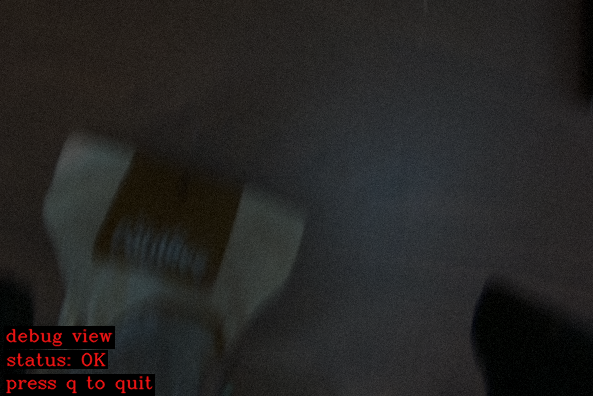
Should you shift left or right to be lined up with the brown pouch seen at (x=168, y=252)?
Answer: left
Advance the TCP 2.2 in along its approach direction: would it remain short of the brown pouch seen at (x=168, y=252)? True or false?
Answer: true
